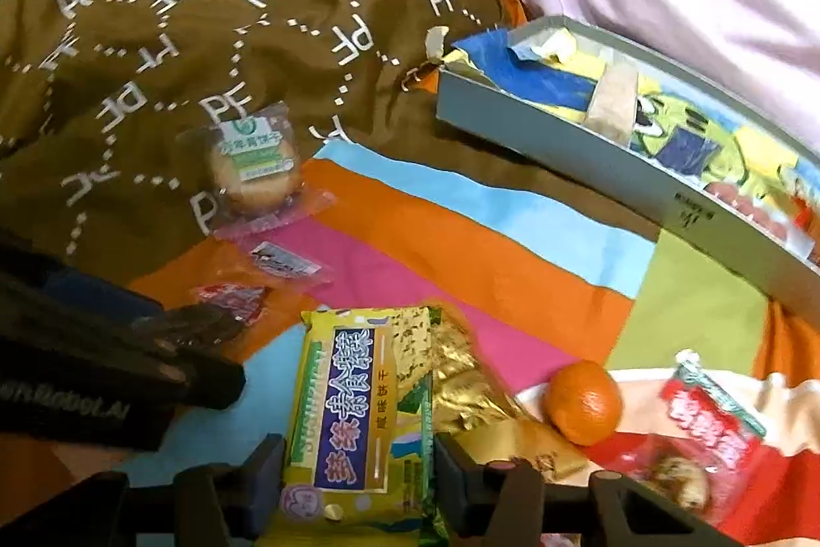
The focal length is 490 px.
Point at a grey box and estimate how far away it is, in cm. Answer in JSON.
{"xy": [504, 119], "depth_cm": 25.1}
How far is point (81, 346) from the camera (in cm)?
8.3
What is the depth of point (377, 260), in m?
0.230
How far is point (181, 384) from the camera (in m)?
0.104
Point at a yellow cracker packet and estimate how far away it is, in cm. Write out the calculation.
Location: (359, 464)
Endpoints: (289, 429), (432, 434)
Apparent size = sqrt((432 - 289)**2 + (434 - 429)**2) = 143 px
Actual size ~ 4.2 cm
Depth = focal length * actual size / apparent size = 490 * 4.2 / 143 = 14.4 cm
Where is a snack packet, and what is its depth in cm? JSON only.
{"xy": [253, 162], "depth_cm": 22.6}
